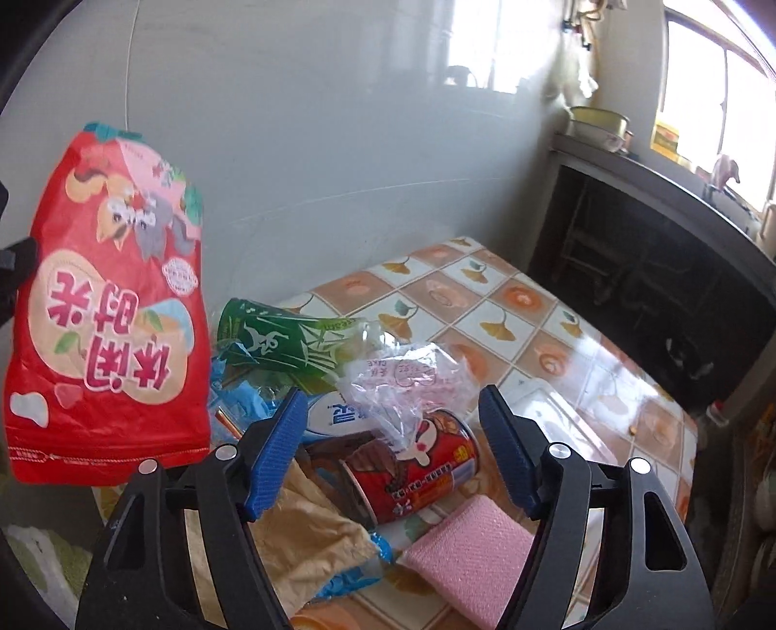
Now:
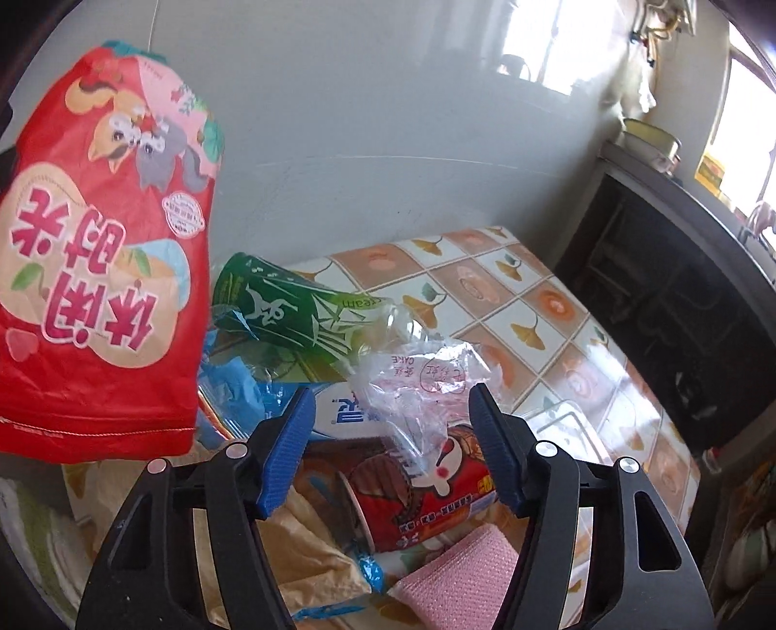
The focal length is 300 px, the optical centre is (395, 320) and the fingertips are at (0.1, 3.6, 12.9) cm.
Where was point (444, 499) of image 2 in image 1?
[425, 468]
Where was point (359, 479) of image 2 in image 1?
[354, 461]
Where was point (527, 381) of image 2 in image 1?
[501, 370]
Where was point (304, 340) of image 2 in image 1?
[297, 362]
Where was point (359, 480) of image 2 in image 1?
[354, 462]
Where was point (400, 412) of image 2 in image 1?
[379, 403]
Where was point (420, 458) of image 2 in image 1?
[402, 438]
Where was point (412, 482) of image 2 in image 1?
[396, 457]
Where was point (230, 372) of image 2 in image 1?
[240, 394]
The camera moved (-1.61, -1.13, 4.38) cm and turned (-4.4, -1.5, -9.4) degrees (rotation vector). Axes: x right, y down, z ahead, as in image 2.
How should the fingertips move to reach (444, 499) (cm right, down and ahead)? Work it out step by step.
Same point in image 1: (425, 468)
Lens distortion: too large to triangulate
Estimated depth: about 13.7 cm
Right of the camera: about 2.6 cm
Down from the camera: about 9.5 cm
Offset = (right, down, depth) - fingertips = (2.6, 9.5, 13.7) - (0.1, 3.6, 12.9) = (2.5, 5.9, 0.8) cm
Between the fingers? no
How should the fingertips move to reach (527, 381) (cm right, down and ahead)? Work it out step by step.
Same point in image 1: (501, 370)
Lens distortion: too large to triangulate
Estimated depth: about 29.2 cm
Right of the camera: about 14.1 cm
Down from the camera: about 6.5 cm
Offset = (right, down, depth) - fingertips = (14.1, 6.5, 29.2) - (0.1, 3.6, 12.9) = (14.0, 2.9, 16.3) cm
Between the fingers? no
